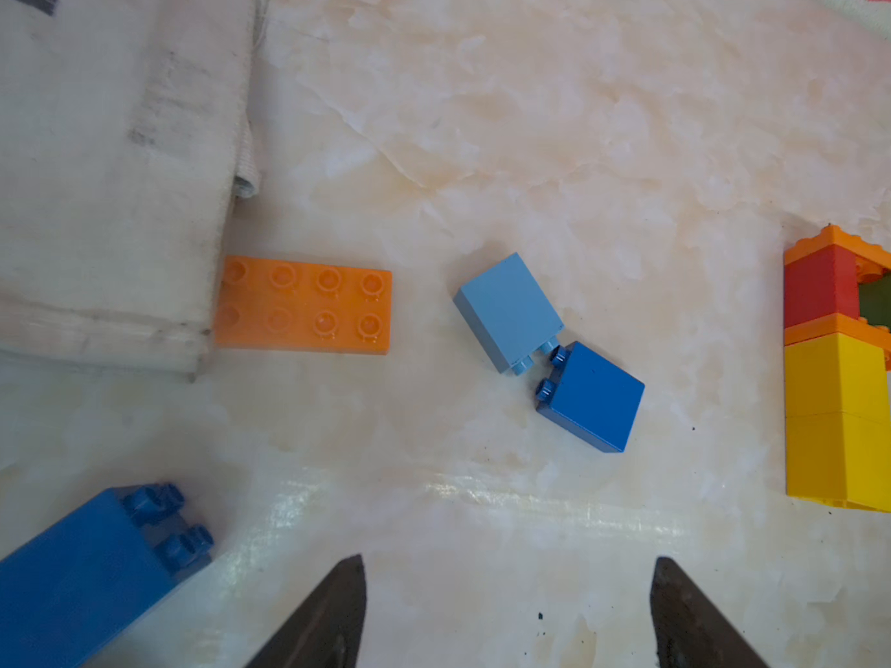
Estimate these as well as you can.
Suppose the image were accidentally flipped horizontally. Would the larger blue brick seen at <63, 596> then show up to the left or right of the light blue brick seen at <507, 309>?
right
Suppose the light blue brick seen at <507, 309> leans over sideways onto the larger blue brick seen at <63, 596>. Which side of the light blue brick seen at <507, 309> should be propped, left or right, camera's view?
left
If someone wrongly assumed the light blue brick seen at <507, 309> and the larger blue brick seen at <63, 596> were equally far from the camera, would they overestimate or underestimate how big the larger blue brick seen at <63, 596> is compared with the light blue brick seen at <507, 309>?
overestimate
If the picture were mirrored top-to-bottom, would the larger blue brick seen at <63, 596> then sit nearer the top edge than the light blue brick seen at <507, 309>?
yes
